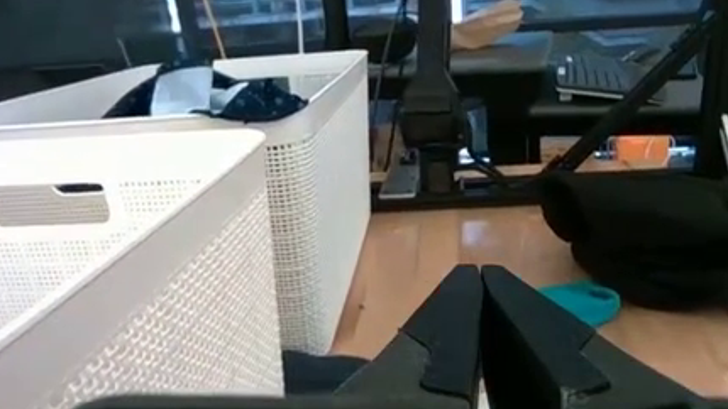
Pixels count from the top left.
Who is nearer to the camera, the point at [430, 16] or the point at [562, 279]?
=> the point at [562, 279]
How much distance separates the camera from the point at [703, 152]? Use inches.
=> 28.0 in
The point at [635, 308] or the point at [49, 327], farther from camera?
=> the point at [635, 308]
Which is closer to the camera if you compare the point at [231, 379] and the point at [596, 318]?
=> the point at [231, 379]
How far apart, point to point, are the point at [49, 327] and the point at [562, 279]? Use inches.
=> 19.8 in
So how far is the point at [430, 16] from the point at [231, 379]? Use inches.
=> 21.8 in
